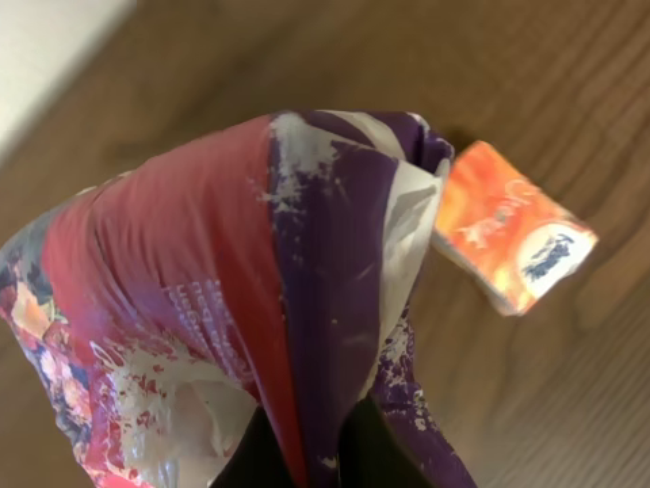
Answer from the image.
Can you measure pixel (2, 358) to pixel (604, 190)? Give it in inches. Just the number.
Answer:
15
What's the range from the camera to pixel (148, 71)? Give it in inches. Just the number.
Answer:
11
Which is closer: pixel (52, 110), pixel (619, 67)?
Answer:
pixel (619, 67)
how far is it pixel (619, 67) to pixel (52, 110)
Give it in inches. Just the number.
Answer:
14
